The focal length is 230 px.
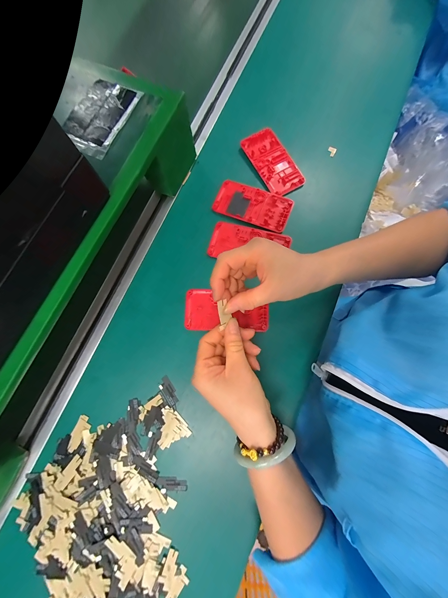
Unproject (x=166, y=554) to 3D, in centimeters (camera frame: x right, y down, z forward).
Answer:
(-7.1, 31.7, 28.7)

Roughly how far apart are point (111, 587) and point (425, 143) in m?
1.04

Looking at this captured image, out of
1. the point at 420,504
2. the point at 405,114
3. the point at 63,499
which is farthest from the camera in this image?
the point at 405,114

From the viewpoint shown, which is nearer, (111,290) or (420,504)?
(420,504)

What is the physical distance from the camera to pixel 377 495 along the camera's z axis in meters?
0.17

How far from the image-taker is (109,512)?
0.945 ft

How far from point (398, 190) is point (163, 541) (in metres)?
0.86

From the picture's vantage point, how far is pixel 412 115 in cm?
59.3

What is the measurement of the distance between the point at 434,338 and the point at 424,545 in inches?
5.40

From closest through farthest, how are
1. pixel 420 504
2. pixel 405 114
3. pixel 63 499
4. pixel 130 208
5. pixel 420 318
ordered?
pixel 420 504
pixel 420 318
pixel 63 499
pixel 130 208
pixel 405 114

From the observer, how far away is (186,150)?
0.37 meters

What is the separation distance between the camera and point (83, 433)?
1.030 feet

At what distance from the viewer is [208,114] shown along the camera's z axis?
427 millimetres

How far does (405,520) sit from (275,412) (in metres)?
0.17

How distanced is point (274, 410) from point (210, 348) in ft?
0.50

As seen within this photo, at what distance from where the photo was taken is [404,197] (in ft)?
1.98

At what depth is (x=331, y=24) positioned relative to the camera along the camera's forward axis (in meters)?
0.53

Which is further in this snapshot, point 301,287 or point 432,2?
point 432,2

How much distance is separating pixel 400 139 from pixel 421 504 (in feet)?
2.72

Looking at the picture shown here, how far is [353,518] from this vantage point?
7.27 inches

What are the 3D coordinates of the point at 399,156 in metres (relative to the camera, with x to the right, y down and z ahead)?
(0.494, -0.401, 0.652)

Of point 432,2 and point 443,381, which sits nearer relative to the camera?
point 443,381

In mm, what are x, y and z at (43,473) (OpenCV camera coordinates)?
(-238, 230, 305)
